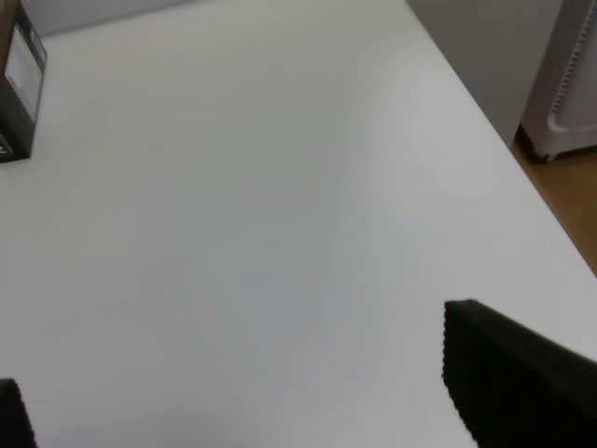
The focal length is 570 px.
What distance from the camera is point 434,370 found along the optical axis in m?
0.321
